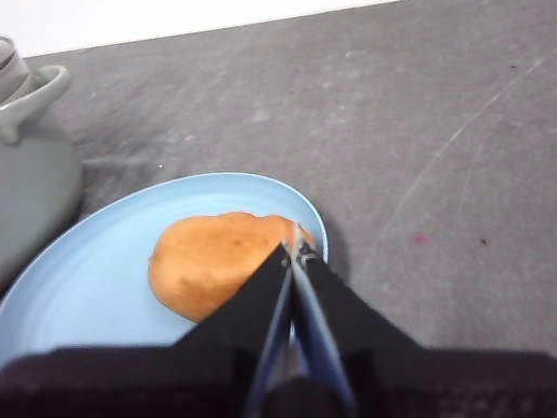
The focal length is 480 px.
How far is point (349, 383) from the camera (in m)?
0.070
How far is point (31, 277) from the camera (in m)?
0.313
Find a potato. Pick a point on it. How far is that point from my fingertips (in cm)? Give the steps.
Where the fingertips would meet: pixel (293, 253), depth: about 13.4 cm
Potato: pixel (210, 263), depth: about 24.7 cm
Ahead = object depth - fingertip depth = 24.7 - 13.4 = 11.3 cm
Right of the fingertips: about -4.2 cm
Down from the fingertips: about 2.7 cm
Total distance = sqrt(ahead^2 + right^2 + down^2) = sqrt(11.3^2 + (-4.2)^2 + 2.7^2) = 12.4 cm
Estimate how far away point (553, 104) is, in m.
0.398
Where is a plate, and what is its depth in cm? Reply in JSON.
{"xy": [82, 285], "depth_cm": 32.4}
